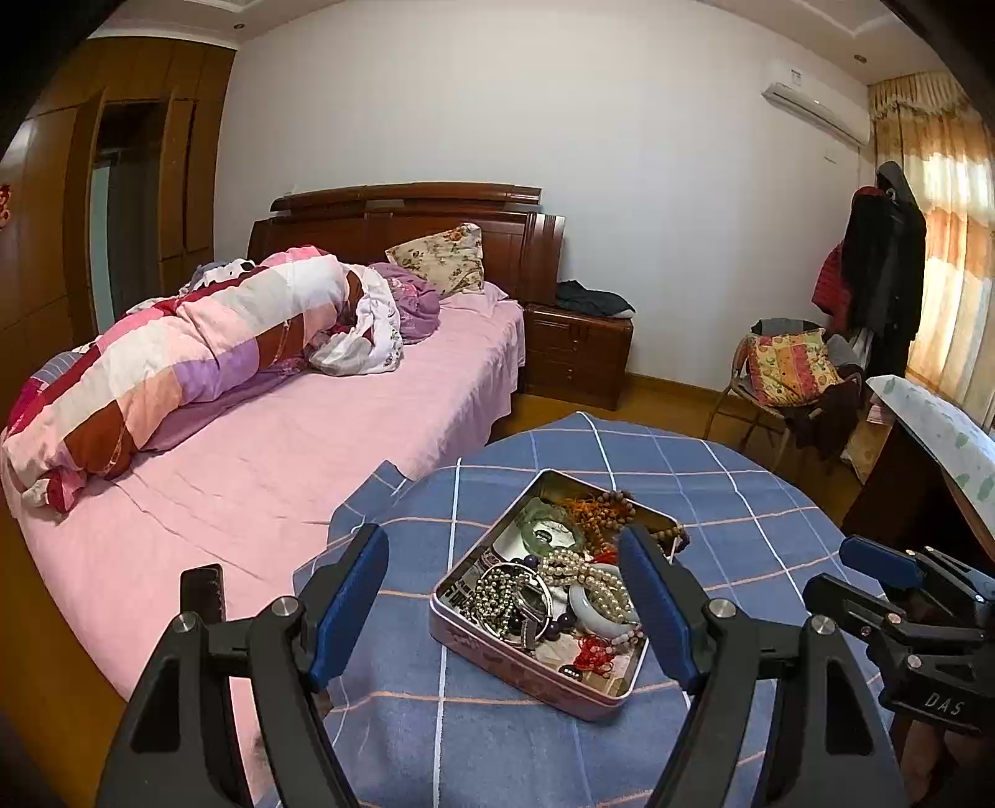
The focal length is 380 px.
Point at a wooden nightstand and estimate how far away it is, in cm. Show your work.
Pixel: (575, 355)
Edges: (565, 399), (580, 313)
Size in the image = √((580 - 565)² + (399 - 313)²) = 87 px
True size ≈ 44.7 cm
Distance = focal length × true size / size in the image = 380 × 44.7 / 87 = 195.2 cm
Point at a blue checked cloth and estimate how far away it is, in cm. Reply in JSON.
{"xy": [423, 730], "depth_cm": 18.4}
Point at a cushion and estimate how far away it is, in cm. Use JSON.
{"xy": [447, 259], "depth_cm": 168.6}
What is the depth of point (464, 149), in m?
1.73
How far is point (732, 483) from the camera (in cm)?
45.5
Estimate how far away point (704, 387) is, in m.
2.19
